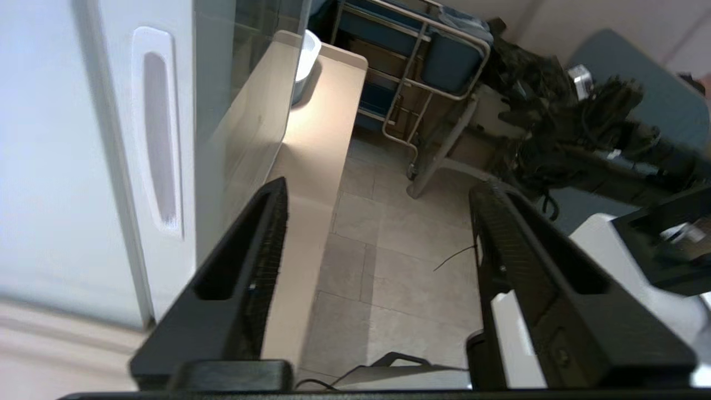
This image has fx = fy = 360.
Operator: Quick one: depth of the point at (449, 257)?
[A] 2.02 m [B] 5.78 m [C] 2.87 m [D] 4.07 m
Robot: A
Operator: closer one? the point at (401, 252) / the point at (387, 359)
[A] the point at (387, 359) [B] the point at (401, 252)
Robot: A
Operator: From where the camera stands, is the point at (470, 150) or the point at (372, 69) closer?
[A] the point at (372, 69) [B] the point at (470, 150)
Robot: A
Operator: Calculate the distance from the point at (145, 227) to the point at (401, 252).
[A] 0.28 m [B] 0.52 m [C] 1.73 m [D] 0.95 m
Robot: C
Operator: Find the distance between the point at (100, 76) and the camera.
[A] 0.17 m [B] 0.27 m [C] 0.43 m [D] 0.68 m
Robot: A
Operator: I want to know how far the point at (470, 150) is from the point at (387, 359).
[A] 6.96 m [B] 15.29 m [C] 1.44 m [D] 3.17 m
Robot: C
